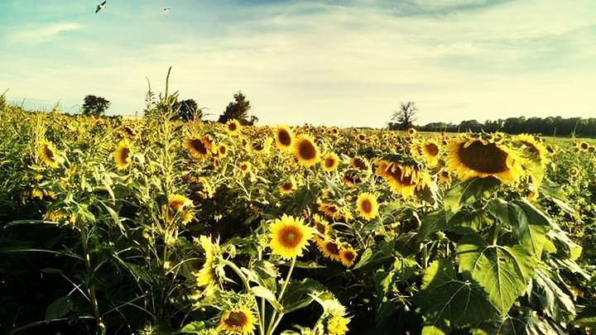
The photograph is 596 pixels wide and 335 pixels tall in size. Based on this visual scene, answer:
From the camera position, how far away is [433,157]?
3215mm

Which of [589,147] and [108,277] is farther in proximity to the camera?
[589,147]

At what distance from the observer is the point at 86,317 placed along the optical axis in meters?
2.05

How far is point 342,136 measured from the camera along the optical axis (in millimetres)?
10062

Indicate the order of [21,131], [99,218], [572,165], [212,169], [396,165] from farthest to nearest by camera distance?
[572,165] → [212,169] → [21,131] → [396,165] → [99,218]

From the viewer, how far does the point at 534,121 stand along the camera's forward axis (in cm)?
5600

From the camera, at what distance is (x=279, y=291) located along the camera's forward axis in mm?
2201

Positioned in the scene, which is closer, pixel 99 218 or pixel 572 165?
pixel 99 218

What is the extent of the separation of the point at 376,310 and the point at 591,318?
1.04 meters

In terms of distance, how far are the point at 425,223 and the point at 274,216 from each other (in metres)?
1.33

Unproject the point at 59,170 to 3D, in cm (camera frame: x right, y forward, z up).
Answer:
(-120, 214, -2)

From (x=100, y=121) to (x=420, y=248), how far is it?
17.8 ft

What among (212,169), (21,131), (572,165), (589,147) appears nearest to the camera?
(21,131)

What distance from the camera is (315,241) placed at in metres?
3.05

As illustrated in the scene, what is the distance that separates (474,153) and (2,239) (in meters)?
2.49

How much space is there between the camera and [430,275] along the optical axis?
2035 mm

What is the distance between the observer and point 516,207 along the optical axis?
5.98ft

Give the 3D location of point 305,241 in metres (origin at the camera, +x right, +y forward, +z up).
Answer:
(0.03, 1.99, -0.35)

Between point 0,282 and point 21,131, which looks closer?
point 0,282

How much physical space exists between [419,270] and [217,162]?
2.61 meters

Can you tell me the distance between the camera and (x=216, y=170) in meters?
4.09

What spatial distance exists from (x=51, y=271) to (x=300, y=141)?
7.72 ft

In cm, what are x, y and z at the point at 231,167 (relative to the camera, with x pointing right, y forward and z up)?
(-68, 431, 0)
